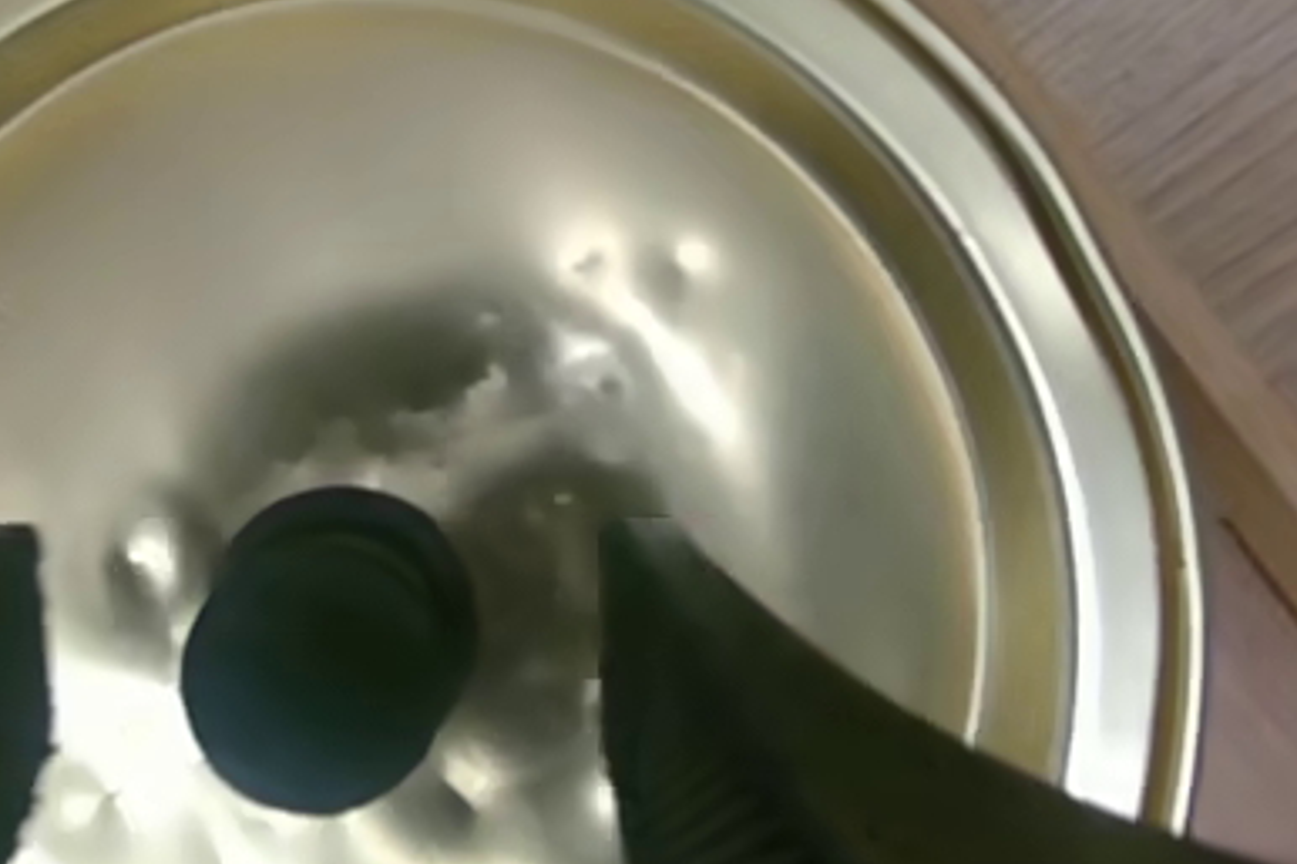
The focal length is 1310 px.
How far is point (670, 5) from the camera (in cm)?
14.3
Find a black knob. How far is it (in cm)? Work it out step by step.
Location: (327, 653)
Edge pixels: (262, 802), (399, 499)
Size in pixels = sqrt((399 - 262)^2 + (802 - 499)^2) = 333 px
Physical size: about 3.1 cm
Distance = focal length * physical size / size in pixels = 1310 * 3.1 / 333 = 12.2 cm
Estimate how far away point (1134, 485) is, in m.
0.135
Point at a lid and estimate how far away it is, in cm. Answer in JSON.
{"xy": [472, 166], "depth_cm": 14.4}
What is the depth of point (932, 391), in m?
0.141
